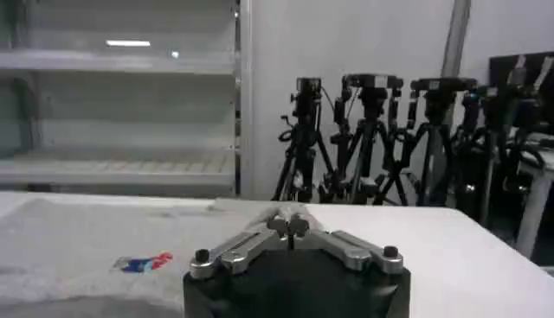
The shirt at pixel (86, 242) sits 0.4m from the camera.
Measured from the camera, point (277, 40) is 1.4m away.
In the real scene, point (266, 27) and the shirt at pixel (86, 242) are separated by 1.3m, point to point.
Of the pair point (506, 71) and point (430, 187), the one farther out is point (506, 71).
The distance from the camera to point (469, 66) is 1.6m.
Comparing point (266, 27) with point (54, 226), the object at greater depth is point (266, 27).
